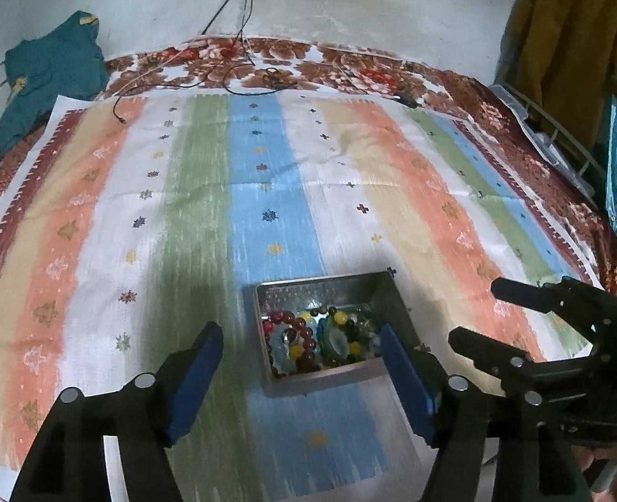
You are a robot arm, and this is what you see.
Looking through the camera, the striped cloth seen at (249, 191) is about 41.8 cm away.
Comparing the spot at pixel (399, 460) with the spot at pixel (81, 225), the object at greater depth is the spot at pixel (81, 225).
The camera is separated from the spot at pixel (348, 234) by 39.5 cm.
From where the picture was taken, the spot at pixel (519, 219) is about 53.1 cm away.
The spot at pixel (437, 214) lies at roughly 46.6 cm from the camera.
